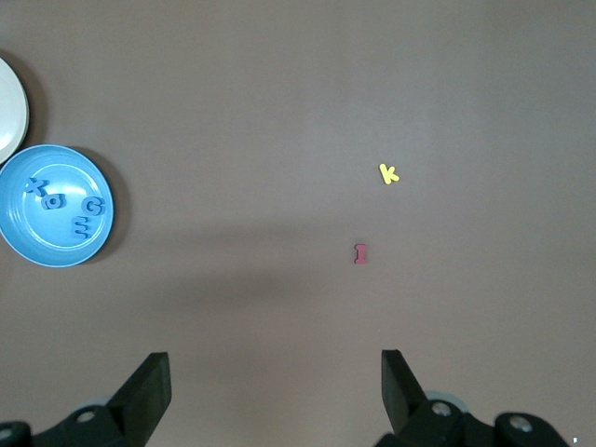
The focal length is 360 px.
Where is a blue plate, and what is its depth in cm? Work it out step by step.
Location: (57, 205)
Edge pixels: (56, 145), (56, 266)
Apparent size = 266 − 145 = 121 px
Real size ≈ 19.6 cm
Distance from the camera = focal length × real size / apparent size = 360 × 19.6 / 121 = 58.3 cm
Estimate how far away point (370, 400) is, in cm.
61.4
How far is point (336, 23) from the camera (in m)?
0.547
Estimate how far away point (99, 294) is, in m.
0.611
